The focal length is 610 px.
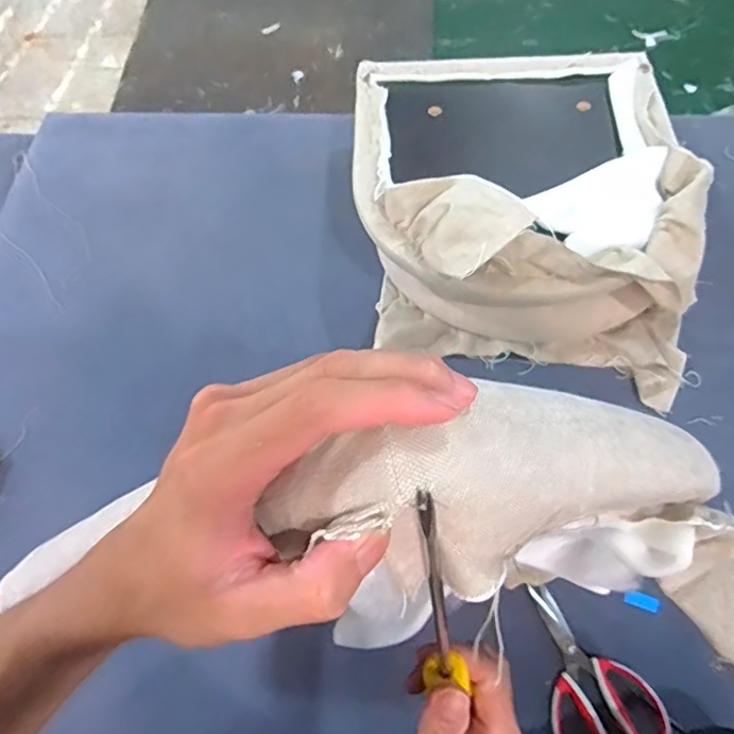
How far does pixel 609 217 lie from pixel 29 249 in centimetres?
86.4

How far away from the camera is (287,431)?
7.51 inches

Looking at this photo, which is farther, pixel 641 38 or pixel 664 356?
pixel 641 38

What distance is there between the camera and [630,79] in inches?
35.02

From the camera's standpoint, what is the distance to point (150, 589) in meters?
0.228

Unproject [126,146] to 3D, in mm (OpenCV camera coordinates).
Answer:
(-420, -388, 1091)

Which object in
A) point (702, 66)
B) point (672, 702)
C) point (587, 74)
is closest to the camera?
point (672, 702)

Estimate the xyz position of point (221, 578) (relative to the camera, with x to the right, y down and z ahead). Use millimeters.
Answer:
(-49, 72, 211)

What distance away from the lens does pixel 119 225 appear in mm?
1008

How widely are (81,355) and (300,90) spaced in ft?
5.991

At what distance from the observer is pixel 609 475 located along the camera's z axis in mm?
283

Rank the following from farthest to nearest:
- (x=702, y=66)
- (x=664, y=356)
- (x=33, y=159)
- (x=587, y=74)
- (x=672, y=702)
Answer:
(x=702, y=66)
(x=33, y=159)
(x=587, y=74)
(x=664, y=356)
(x=672, y=702)

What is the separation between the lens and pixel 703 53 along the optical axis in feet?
7.700

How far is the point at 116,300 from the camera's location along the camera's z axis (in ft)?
3.061

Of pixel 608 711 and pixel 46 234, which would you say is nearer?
pixel 608 711

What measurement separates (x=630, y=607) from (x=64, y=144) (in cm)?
113.6

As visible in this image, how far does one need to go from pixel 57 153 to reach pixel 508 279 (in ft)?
2.737

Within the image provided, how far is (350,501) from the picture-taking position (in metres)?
0.208

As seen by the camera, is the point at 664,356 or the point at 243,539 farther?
the point at 664,356

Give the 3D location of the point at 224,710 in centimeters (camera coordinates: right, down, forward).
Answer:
(-14.3, 34.8, 62.9)

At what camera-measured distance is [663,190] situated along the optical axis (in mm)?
764

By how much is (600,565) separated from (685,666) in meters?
0.237

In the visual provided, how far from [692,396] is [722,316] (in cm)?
14.8
